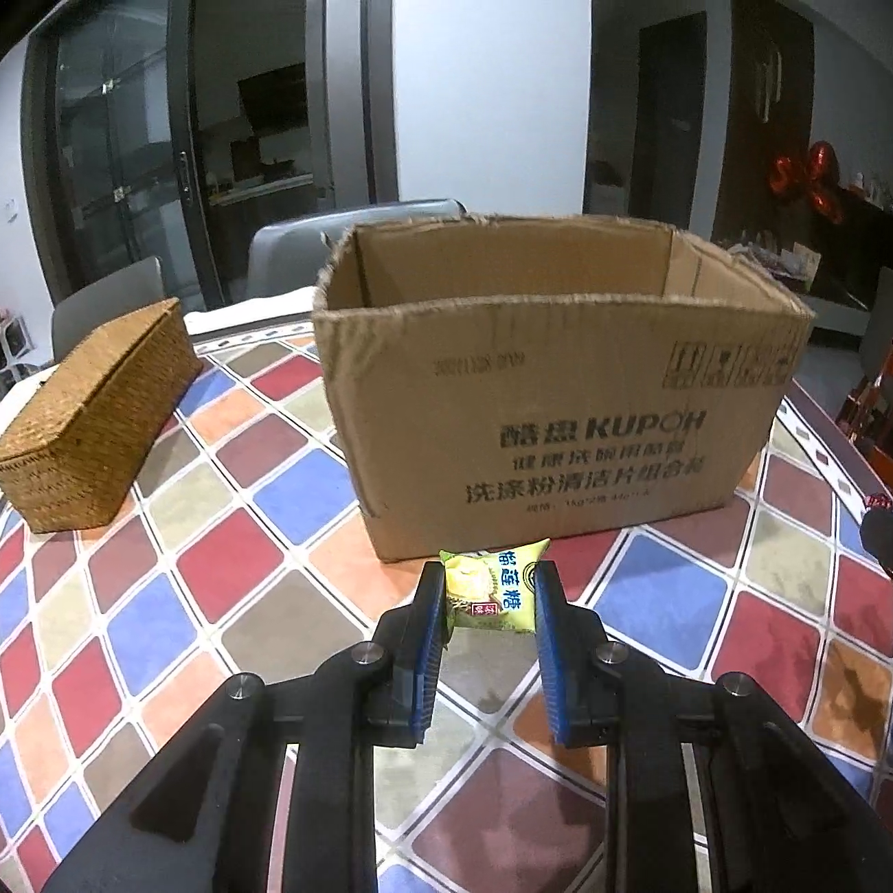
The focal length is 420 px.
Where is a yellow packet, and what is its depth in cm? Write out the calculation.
Pixel: (493, 590)
Opposite edges: (495, 552), (503, 630)
Span in the image = sqrt((503 - 495)^2 + (630 - 552)^2) = 78 px
Real span: about 2.2 cm
Depth = focal length * real span / span in the image = 420 * 2.2 / 78 = 11.8 cm
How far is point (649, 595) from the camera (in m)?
0.217
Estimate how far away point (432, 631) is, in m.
0.084
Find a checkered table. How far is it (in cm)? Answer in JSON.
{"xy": [232, 570], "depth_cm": 22.5}
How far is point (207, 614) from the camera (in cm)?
20.1
